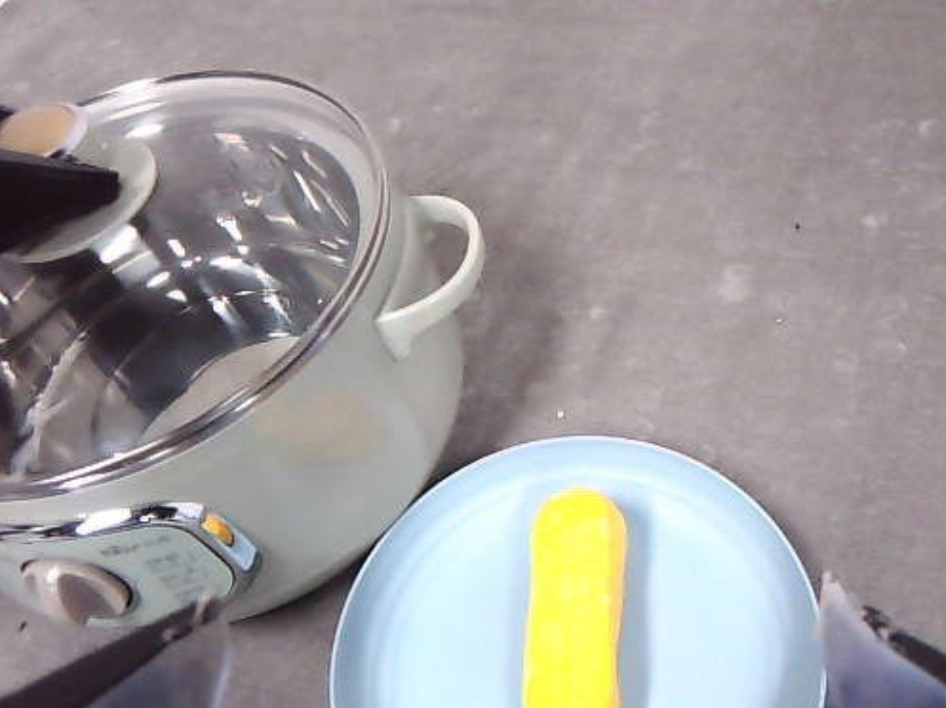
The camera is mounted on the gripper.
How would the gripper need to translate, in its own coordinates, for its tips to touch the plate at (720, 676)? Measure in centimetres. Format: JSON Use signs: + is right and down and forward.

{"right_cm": 7.7, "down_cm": 13.9, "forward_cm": 17.8}

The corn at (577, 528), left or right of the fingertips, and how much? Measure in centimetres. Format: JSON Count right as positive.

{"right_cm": 2.0}

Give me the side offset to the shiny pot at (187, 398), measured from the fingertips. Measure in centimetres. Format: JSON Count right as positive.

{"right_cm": -18.4}

